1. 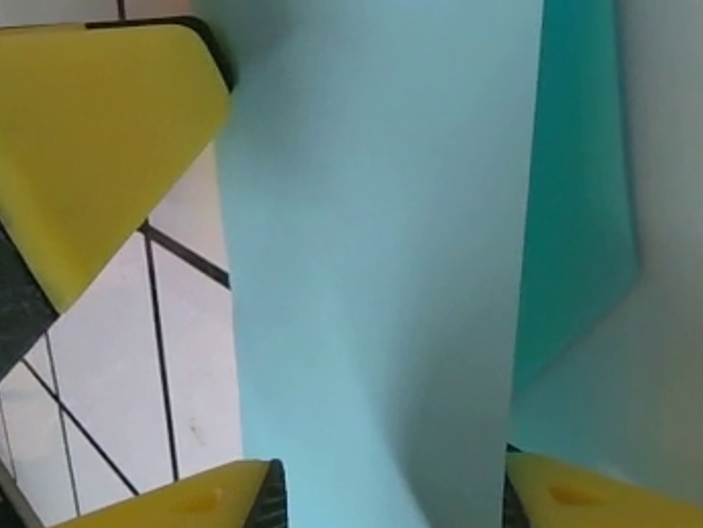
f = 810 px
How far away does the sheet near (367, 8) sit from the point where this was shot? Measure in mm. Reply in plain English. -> From the viewpoint of this photo, the sheet near (367, 8) is 113 mm away.
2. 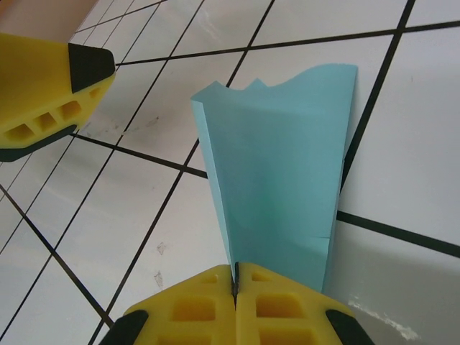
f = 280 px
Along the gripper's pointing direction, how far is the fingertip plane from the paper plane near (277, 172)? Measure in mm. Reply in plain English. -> In the pointing direction, the distance still to close between the jaws and the paper plane near (277, 172) is 57 mm.
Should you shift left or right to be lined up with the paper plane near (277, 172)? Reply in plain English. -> To center on the paper plane near (277, 172), the arm must translate right.
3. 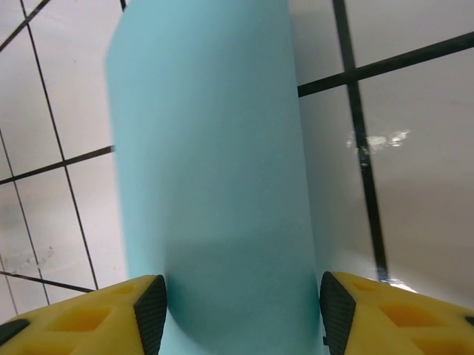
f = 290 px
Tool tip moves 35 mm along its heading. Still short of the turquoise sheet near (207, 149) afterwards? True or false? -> False.
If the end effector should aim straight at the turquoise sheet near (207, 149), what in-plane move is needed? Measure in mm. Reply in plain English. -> Lining the jaws up with the turquoise sheet near (207, 149) requires a translation of 12 mm to the left and 38 mm up.
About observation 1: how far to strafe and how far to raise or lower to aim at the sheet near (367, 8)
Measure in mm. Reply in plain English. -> To face the sheet near (367, 8) head-on, the hand should translate 2 mm to the left and 46 mm up.
